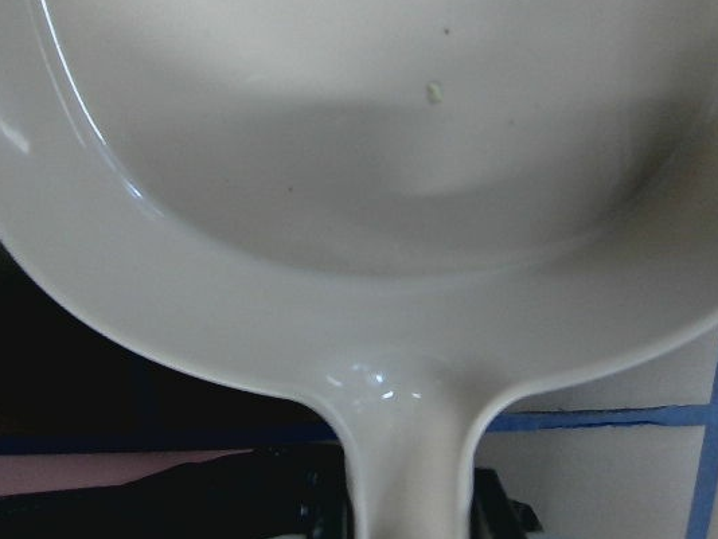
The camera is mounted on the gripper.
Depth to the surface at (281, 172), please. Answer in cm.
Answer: 20.0cm, roughly.
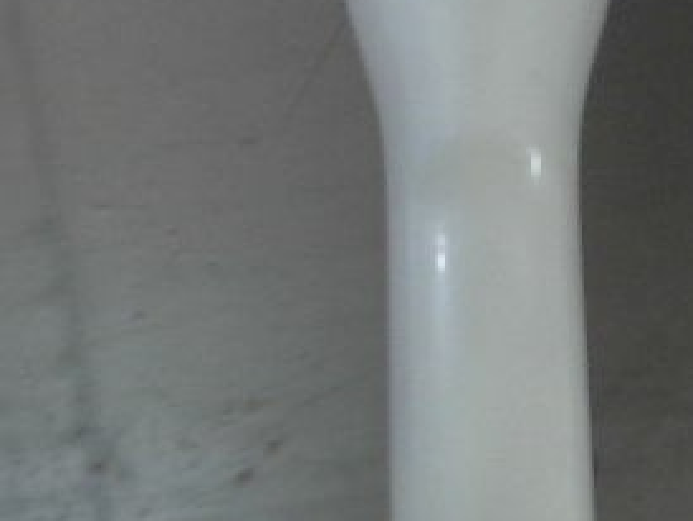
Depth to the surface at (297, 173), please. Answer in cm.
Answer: 35.4cm, roughly.
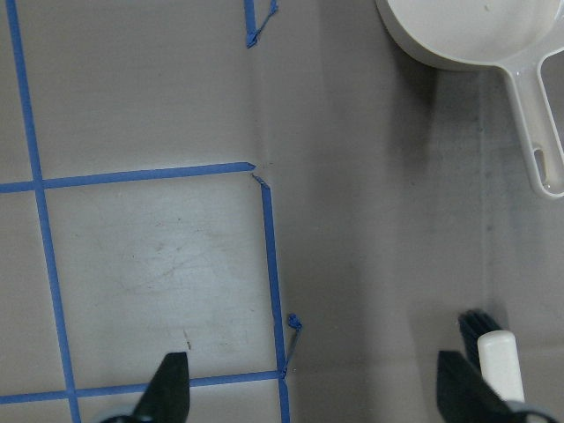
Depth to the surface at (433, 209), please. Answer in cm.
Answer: 45.1cm, roughly.
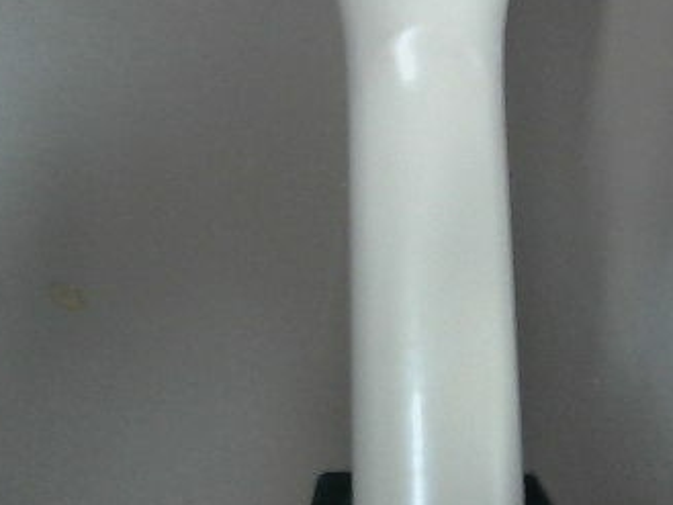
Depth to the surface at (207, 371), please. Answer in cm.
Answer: 27.4cm, roughly.
